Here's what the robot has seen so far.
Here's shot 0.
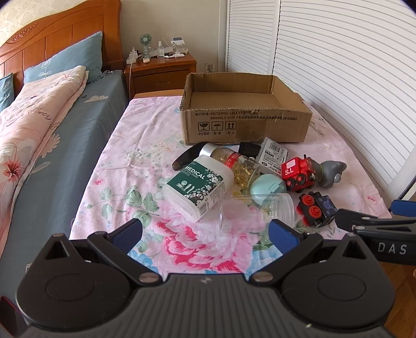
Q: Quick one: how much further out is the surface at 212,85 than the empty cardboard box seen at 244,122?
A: 17.7 cm
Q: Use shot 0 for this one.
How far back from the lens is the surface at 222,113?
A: 31.5 cm
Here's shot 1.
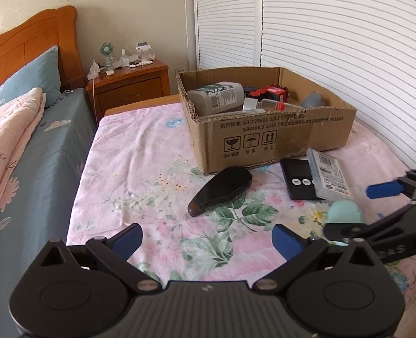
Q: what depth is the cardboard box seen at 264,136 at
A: 23.0 cm
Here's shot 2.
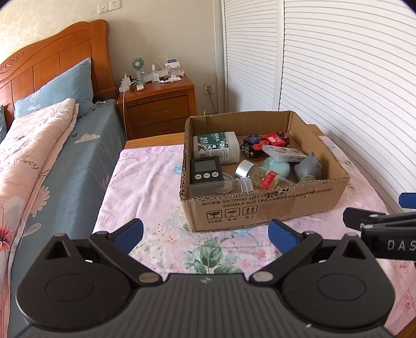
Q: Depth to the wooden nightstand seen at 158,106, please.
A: 107.8 cm
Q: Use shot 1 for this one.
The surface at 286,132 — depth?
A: 23.4 cm
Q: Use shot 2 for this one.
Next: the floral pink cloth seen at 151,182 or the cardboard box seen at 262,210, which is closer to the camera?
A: the cardboard box
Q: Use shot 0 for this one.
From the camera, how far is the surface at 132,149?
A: 36.2 cm
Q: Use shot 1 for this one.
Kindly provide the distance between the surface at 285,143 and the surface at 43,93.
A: 109.3 cm
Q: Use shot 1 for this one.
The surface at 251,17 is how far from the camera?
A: 69.8 cm
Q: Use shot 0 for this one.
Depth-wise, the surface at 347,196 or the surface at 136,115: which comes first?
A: the surface at 347,196
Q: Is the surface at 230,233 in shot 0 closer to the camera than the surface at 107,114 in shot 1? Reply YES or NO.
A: YES
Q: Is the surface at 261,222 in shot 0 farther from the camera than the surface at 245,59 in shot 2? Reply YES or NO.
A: NO
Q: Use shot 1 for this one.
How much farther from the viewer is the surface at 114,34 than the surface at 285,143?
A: 79.2 cm
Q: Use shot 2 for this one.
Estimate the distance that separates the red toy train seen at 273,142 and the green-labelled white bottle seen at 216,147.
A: 12.1 cm
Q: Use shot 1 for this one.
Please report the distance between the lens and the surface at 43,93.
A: 71.4 cm
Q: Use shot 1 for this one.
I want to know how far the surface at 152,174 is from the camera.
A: 26.0 cm
